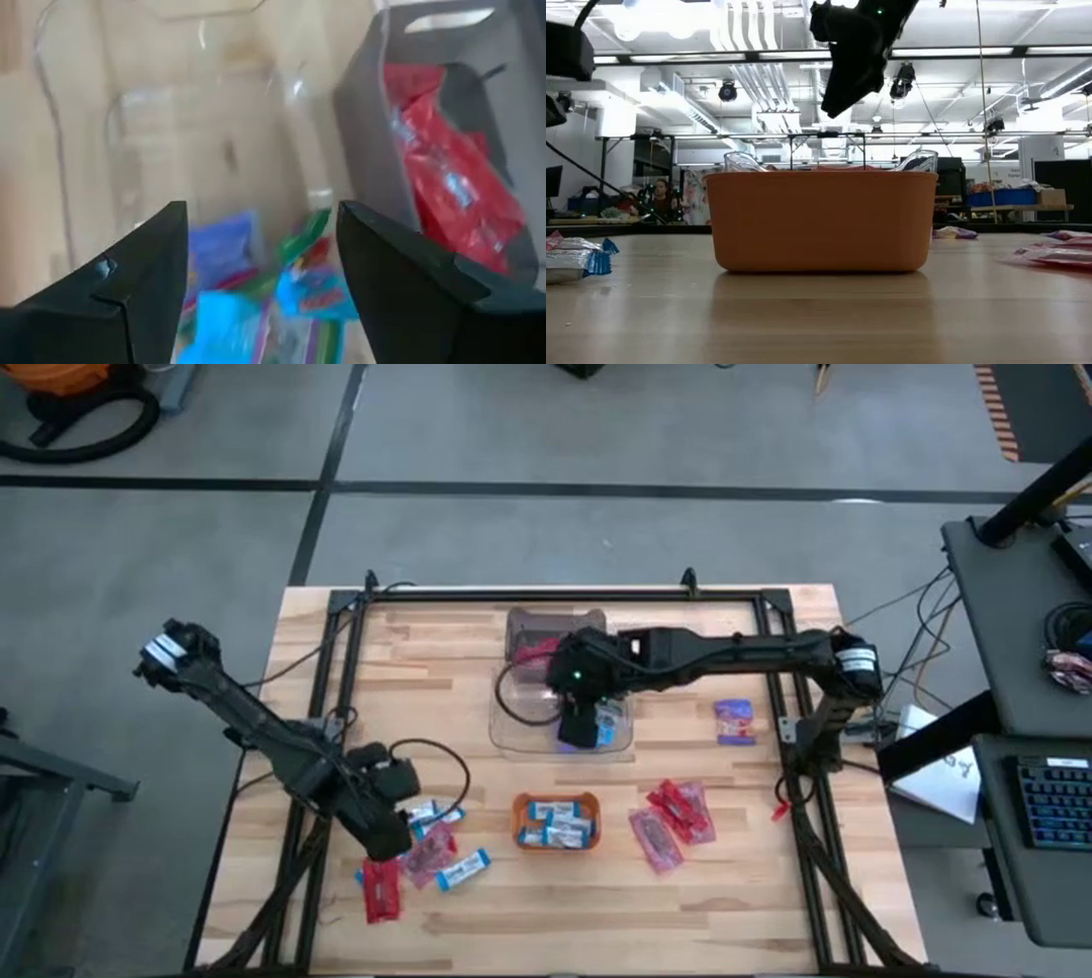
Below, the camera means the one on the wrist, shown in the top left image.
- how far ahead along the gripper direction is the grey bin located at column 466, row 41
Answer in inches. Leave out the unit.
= 8.0
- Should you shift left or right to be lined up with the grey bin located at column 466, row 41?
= right
